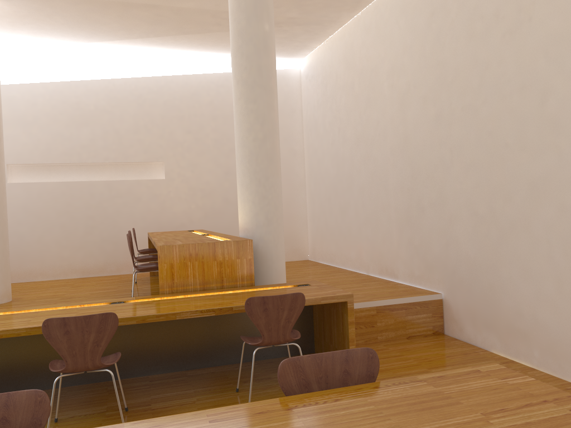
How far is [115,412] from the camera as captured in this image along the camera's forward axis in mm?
3095

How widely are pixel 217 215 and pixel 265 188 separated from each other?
3.24 m

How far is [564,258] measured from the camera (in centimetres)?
325

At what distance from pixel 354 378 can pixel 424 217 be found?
128 inches

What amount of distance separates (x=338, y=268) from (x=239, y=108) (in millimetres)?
3038

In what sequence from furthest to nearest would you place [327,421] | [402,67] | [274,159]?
[402,67] > [274,159] > [327,421]

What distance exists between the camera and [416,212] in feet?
16.2

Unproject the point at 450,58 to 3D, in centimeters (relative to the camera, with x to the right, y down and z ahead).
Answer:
(144, -135, 430)

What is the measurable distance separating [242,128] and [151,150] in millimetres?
3231

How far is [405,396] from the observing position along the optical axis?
158cm

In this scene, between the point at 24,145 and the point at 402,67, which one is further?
the point at 24,145

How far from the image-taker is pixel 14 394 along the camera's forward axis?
60.1 inches

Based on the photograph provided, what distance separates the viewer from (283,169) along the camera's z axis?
7960 mm

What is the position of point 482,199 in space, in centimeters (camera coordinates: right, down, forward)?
(159, -11, 400)

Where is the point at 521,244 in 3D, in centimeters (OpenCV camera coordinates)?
(172, 23, 362)

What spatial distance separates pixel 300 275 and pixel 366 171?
5.04 ft

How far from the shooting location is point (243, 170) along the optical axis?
457cm

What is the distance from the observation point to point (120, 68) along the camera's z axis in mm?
7352

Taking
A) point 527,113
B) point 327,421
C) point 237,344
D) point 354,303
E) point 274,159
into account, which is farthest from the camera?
point 274,159

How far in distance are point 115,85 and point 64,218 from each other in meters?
2.06

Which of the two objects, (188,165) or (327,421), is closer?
(327,421)

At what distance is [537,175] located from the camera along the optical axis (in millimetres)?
3440

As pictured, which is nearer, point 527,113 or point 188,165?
point 527,113
